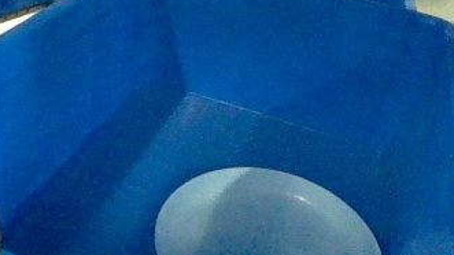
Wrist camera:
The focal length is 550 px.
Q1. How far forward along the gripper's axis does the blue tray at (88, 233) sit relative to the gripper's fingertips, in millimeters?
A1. The blue tray at (88, 233) is 266 mm ahead.

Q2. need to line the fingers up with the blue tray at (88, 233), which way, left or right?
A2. For the blue tray at (88, 233), it's left.

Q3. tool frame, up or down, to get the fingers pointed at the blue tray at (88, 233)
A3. Go down.

